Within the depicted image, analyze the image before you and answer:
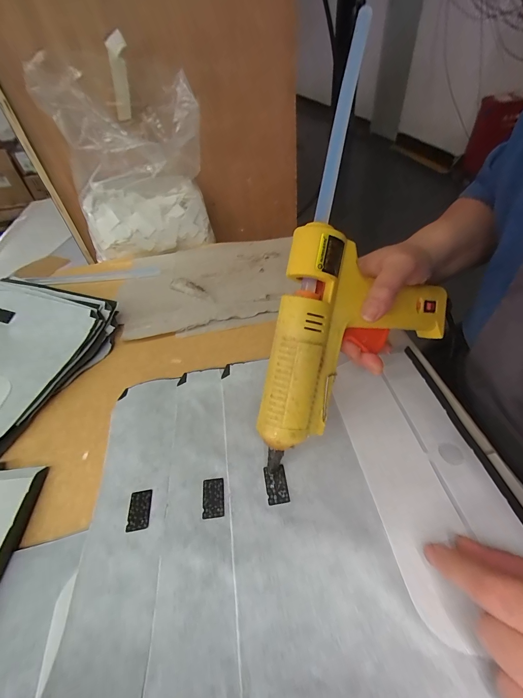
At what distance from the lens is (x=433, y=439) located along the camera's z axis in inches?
9.60

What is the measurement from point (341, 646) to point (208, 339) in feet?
0.906

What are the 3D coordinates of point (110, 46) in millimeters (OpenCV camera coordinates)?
(-178, -358, 356)

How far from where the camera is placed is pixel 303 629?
0.173 meters

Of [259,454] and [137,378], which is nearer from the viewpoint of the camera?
[259,454]

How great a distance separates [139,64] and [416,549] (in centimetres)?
57.8

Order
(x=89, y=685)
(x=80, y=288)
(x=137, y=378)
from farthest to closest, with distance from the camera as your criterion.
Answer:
(x=80, y=288), (x=137, y=378), (x=89, y=685)

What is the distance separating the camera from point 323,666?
161mm

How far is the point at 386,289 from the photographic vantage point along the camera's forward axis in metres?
0.224

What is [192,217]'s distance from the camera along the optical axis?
1.565 ft

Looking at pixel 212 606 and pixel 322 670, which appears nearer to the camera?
pixel 322 670

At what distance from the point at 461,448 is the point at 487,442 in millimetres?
27

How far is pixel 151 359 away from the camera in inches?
13.22

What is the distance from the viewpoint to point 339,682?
0.155 m

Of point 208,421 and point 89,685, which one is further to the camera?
point 208,421

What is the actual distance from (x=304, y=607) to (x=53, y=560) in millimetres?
172

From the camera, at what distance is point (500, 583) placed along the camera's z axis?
14.7 cm

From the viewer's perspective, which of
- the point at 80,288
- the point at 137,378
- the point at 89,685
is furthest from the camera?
the point at 80,288

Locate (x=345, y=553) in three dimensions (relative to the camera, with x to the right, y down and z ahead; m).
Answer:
(0.055, 0.134, 0.196)

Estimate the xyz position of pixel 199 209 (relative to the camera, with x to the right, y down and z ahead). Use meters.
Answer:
(-0.100, -0.225, 0.484)

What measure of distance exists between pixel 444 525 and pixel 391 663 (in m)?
0.085

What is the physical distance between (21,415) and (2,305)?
0.573 feet

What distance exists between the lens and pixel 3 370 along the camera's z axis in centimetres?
31.1
